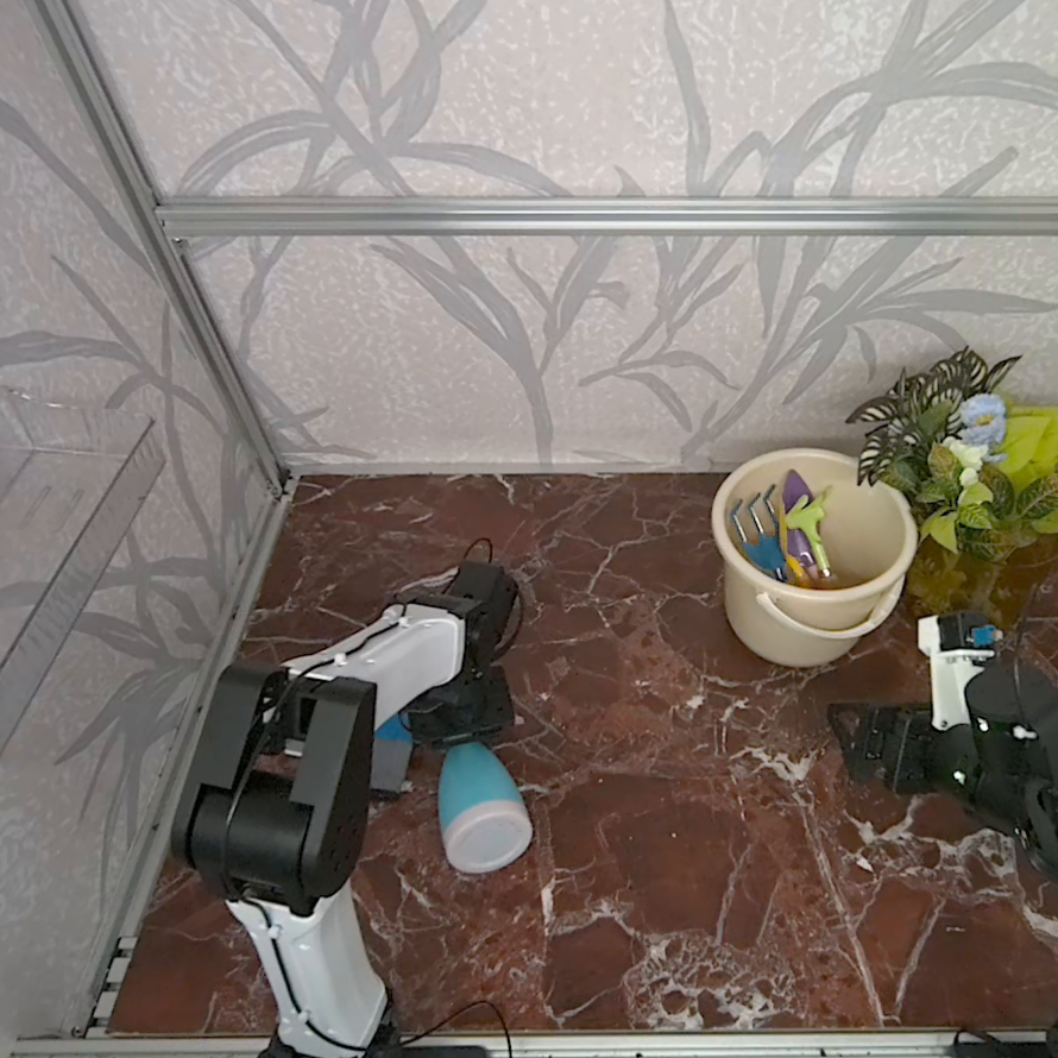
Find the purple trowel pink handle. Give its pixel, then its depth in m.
(795, 490), 1.014 m
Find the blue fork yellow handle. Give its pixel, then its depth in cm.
(763, 549), 100.7 cm
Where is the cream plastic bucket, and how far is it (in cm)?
(816, 547), 101.2 cm
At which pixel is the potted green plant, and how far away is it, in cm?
(989, 480), 91.6 cm
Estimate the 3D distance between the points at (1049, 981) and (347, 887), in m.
0.653
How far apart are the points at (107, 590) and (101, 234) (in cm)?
36.8
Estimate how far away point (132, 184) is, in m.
0.909
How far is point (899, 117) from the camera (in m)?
0.909
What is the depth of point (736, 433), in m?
1.236
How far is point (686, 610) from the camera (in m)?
1.075
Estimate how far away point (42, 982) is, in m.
0.820
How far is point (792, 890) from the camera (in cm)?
86.4
